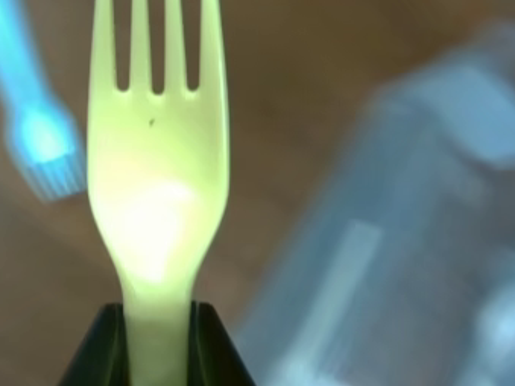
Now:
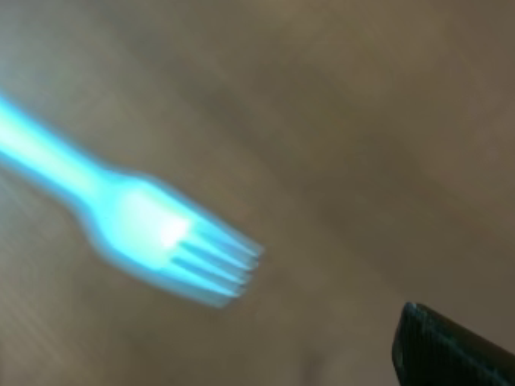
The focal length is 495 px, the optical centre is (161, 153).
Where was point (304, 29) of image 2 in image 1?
out of view
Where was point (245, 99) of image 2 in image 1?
out of view
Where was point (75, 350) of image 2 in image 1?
out of view
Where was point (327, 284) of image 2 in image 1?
[119, 21]
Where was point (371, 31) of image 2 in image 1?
out of view
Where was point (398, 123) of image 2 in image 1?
out of view
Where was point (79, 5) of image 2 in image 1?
out of view
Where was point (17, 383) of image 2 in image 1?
out of view
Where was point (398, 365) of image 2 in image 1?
on the gripper
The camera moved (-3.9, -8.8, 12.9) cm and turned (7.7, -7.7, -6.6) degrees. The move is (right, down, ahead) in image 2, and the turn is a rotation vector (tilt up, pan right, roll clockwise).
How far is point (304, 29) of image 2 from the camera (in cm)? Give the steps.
In image 1: out of view, so can't triangulate
Depth by eye ≈ 20.8 cm
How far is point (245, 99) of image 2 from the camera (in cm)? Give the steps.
In image 1: out of view, so can't triangulate
Depth by eye ≈ 19.3 cm
